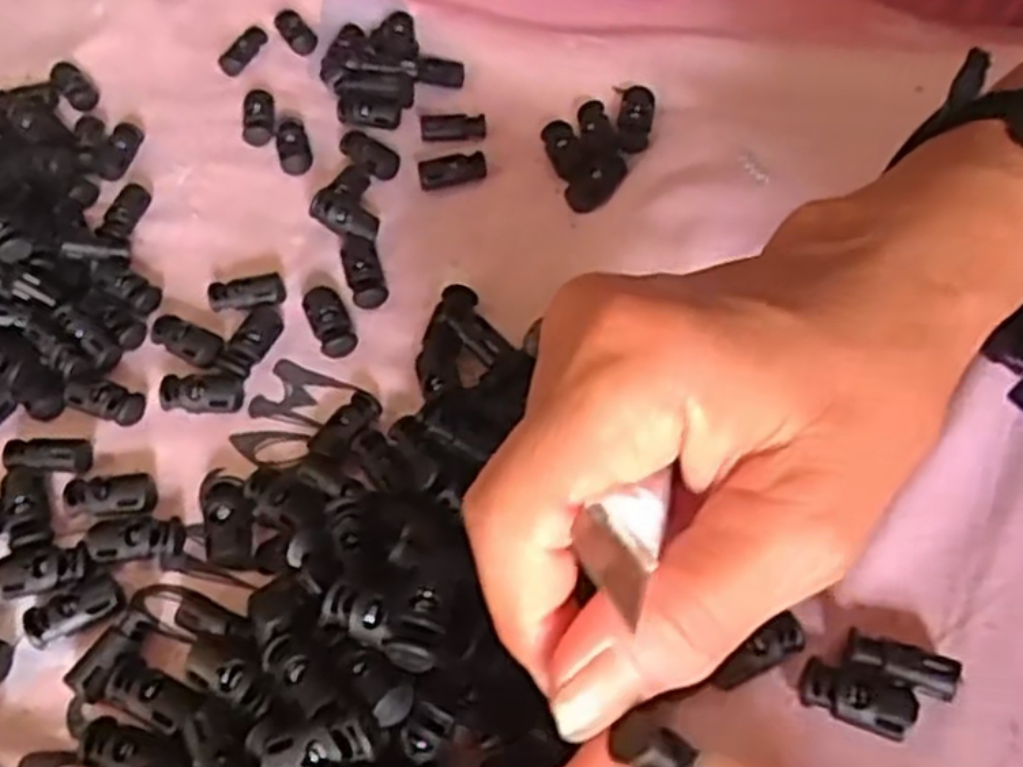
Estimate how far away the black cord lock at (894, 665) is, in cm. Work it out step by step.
Endpoints: (844, 642), (959, 685)
Physical size ~ 3.2 cm
Size in pixels = sqrt((959 - 844)**2 + (685 - 642)**2) = 123 px
Focal length ~ 970 px
Distance = focal length * physical size / size in pixels = 970 * 3.2 / 123 = 25.2 cm
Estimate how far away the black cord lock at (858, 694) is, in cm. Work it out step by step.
Endpoints: (800, 674), (918, 718)
Physical size ~ 3.2 cm
Size in pixels = sqrt((918 - 800)**2 + (718 - 674)**2) = 126 px
Distance = focal length * physical size / size in pixels = 970 * 3.2 / 126 = 24.6 cm
